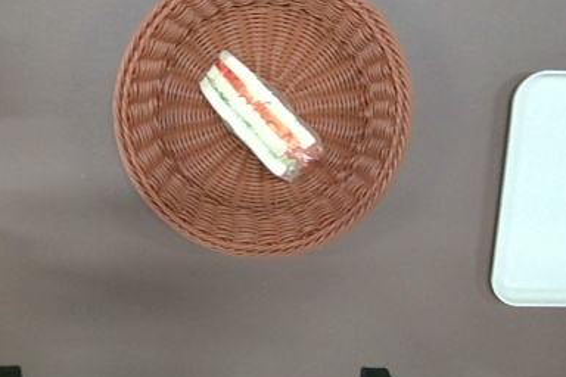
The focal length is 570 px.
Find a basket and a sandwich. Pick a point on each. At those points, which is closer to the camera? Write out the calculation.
Basket: at (192, 187), depth ≈ 62.2 cm
Sandwich: at (263, 117), depth ≈ 52.3 cm
Comparison: 52.3 < 62.2
Closer: sandwich
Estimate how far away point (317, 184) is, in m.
0.620
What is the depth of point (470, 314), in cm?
66.9
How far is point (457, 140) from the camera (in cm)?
62.4
